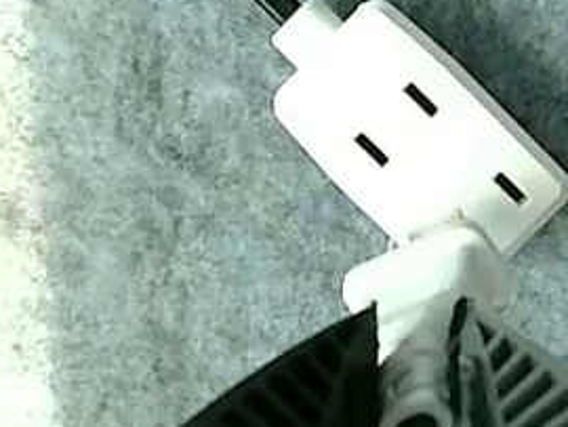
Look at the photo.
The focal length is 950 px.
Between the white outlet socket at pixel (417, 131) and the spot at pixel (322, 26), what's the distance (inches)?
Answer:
Just about 1.0 in.
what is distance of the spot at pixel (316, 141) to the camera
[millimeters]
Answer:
About 166 mm.
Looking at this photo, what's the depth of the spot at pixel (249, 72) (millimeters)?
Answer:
186 mm from the camera.
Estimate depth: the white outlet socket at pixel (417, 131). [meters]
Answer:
0.160 m from the camera.
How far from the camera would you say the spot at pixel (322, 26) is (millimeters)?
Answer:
The depth is 164 mm.
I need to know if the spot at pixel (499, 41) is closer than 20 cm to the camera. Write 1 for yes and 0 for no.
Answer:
1
